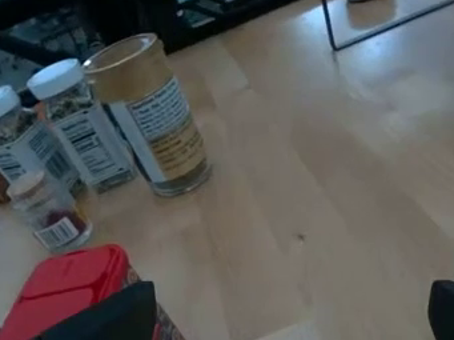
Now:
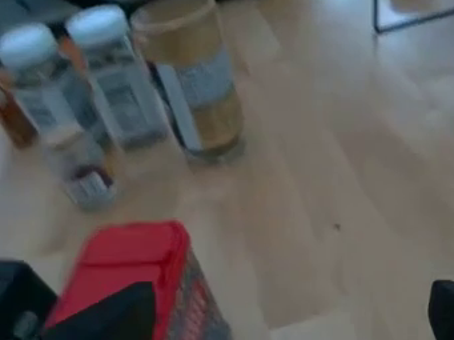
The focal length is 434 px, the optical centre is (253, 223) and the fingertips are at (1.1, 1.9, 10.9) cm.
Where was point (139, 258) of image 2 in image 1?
[74, 283]
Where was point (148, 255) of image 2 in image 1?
[83, 280]
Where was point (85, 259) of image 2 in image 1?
[25, 292]
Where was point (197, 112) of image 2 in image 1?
[154, 144]
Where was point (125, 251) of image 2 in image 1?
[63, 279]
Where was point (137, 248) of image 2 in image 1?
[73, 275]
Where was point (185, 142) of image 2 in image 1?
[150, 176]
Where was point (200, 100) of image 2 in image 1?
[156, 133]
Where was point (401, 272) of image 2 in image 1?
[367, 274]
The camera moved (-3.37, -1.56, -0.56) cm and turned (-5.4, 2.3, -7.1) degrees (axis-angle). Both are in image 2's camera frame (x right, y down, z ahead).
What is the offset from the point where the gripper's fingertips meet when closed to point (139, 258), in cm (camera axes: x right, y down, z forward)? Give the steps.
In image 1: (74, 283)
Lens distortion: small
Without the rotation = (74, 283) rotated by (5.4, -2.3, 7.1) degrees = (51, 219)
Parallax in x = 51 − 139 = -88 px
Pixels from centre = 51 − 253 = -202 px
Depth = (focal length × move right − pixels from centre × move ahead) ÷ parallax = (434 × (-3.37) − (-202) × (-0.56)) ÷ (-88) = (-1462.58 − 113.12) ÷ (-88) = -1575.7 ÷ (-88) = 17.9 cm
Right of the camera = (x − centre x) × depth ÷ focal length = (139 − 253) × 17.9 ÷ 434 = -4.7 cm
Down from the camera = (y − centre y) × depth ÷ focal length = (258 − 223) × 17.9 ÷ 434 = 1.4 cm
Offset = (right, down, depth) − fingertips = (-4.7, 1.4, 17.9) − (1.1, 1.9, 10.9) = (-5.8, -0.5, 7.0) cm
Between the fingers? no
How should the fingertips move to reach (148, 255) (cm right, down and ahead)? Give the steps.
In image 1: (83, 280)
Lens distortion: small
Without the rotation = (83, 280) rotated by (5.4, -2.3, 7.1) degrees = (60, 217)
Parallax in x = 60 − 148 = -88 px
Pixels from centre = 60 − 253 = -193 px
Depth = (focal length × move right − pixels from centre × move ahead) ÷ parallax = (434 × (-3.37) − (-193) × (-0.56)) ÷ (-88) = (-1462.58 − 108.08) ÷ (-88) = -1570.66 ÷ (-88) = 17.8 cm
Right of the camera = (x − centre x) × depth ÷ focal length = (148 − 253) × 17.8 ÷ 434 = -4.3 cm
Down from the camera = (y − centre y) × depth ÷ focal length = (255 − 223) × 17.8 ÷ 434 = 1.3 cm
Offset = (right, down, depth) − fingertips = (-4.3, 1.3, 17.8) − (1.1, 1.9, 10.9) = (-5.4, -0.6, 6.9) cm
Between the fingers? no
